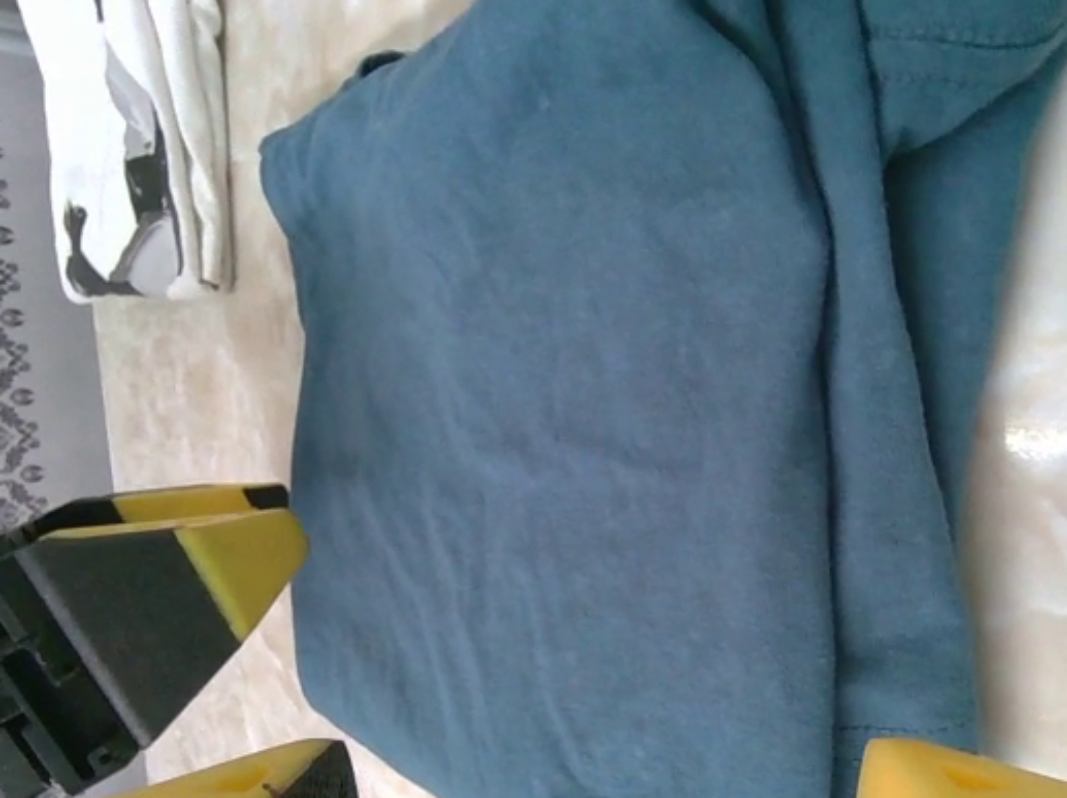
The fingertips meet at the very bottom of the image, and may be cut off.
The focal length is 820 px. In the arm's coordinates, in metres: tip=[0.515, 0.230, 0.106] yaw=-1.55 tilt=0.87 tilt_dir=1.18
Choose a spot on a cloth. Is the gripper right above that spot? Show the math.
Cloth: at (649, 250)
Where the gripper would land: (918, 630)
Offset right in the image ~ -0.055 m
Offset up in the image ~ 0.070 m
Image right, in the arm's axes = (cos(yaw), sin(yaw)) = (cos(-1.55), sin(-1.55)) = (0.021, -1.000)
Image up, in the arm's axes = (-sin(yaw), cos(yaw)) = (1.000, 0.021)
Move = offset right * image right + offset up * image up = -0.055 * (0.021, -1.000) + 0.070 * (1.000, 0.021) = (0.069, 0.056) m
Target = tip + move = (0.515, 0.230) + (0.069, 0.056) = (0.584, 0.286) m
Distance to move = sqrt(0.069**2 + 0.056**2) = 0.089 m
Lined up (within 0.02 m)? 0.089 >= 0.02, so no
